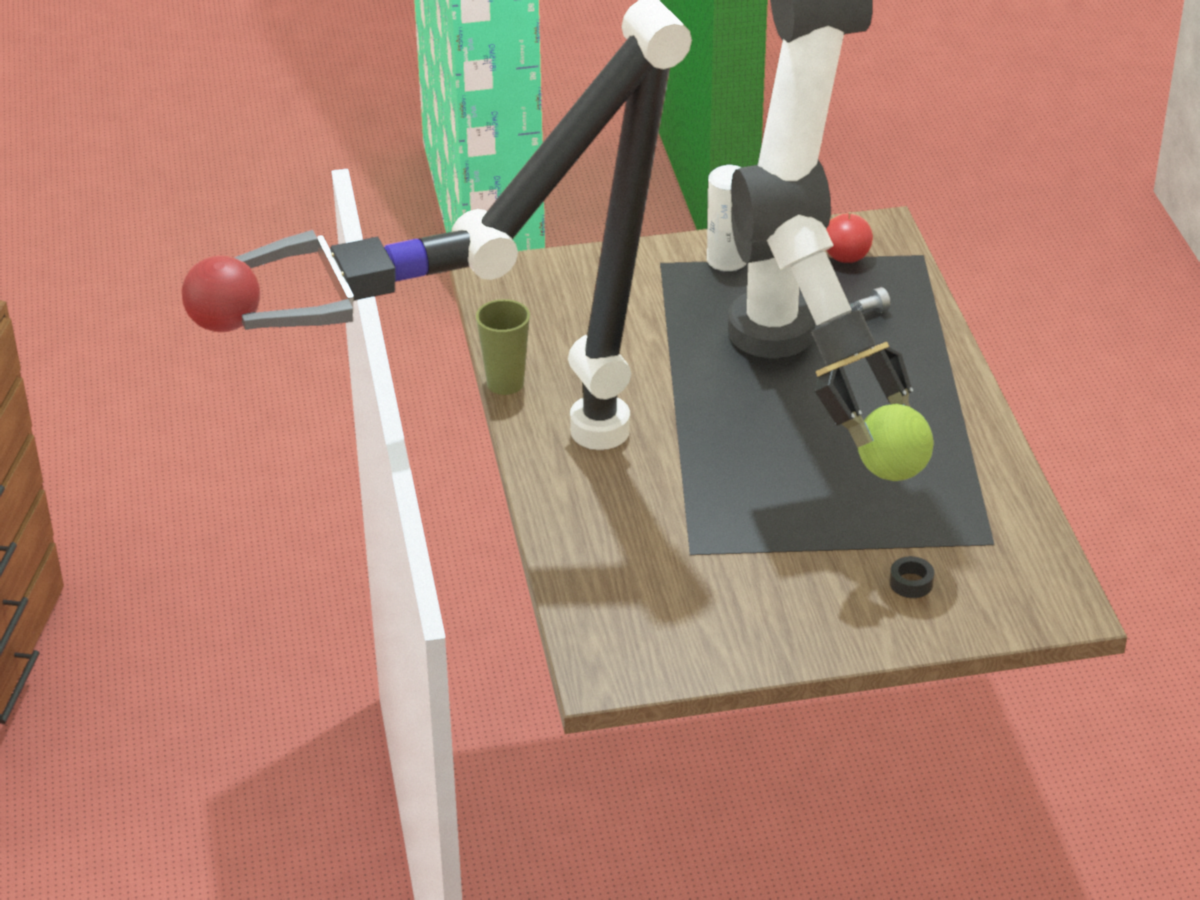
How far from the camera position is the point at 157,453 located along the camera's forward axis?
13.759ft

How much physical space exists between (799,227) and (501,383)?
481 millimetres

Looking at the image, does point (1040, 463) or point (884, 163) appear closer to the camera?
point (1040, 463)

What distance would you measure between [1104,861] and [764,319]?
3.256 ft

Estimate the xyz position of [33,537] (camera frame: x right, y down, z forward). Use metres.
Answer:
(-0.859, 0.133, 3.763)

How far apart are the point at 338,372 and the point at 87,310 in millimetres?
507

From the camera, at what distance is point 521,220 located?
8.765 feet

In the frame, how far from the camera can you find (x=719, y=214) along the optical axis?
3158 mm

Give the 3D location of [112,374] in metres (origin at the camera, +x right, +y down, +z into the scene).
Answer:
(-0.856, -0.133, 4.361)

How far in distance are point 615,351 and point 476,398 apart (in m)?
1.449

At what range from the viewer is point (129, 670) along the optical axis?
3795 mm

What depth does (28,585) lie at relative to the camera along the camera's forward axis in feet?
12.422

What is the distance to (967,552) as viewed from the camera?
2799mm

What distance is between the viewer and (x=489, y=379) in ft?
9.900

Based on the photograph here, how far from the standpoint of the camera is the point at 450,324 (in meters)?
4.467

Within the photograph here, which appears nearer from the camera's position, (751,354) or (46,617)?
(751,354)

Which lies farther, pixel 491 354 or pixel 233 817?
pixel 233 817

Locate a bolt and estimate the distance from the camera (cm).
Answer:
(873, 302), 312.8 cm
